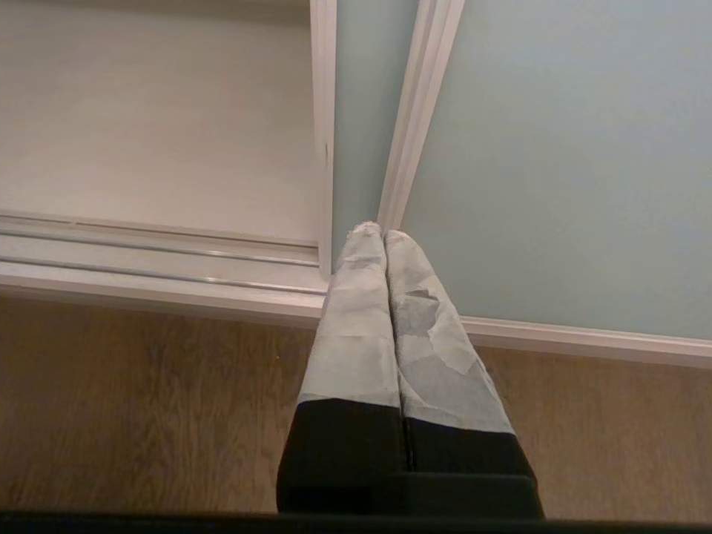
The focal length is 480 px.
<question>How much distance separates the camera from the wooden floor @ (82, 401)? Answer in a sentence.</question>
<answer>The camera sees the wooden floor @ (82, 401) at a depth of 65.5 cm.</answer>
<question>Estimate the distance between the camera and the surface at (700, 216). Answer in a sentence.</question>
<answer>In camera coordinates, the surface at (700, 216) has a depth of 40.3 cm.</answer>
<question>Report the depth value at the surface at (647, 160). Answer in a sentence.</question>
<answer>The z-distance from the camera to the surface at (647, 160) is 34.2 cm.</answer>
